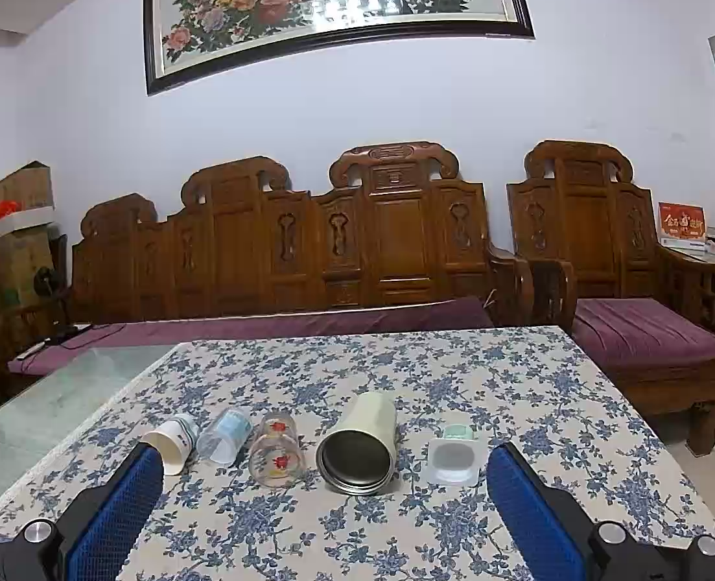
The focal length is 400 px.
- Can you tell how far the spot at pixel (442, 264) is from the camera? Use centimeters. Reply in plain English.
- Measured from the camera, the spot at pixel (442, 264) is 154.6 cm away.
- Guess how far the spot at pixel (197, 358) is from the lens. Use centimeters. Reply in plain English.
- From the viewpoint of this photo, the spot at pixel (197, 358) is 88.4 cm away.
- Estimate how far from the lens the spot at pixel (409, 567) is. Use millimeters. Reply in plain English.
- The camera sees the spot at pixel (409, 567) at a depth of 313 mm.
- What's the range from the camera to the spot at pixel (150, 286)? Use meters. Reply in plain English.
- The distance from the camera to the spot at pixel (150, 286) is 1.743 m.
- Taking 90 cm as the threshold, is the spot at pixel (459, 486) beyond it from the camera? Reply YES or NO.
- NO
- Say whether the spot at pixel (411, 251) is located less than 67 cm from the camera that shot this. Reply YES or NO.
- NO
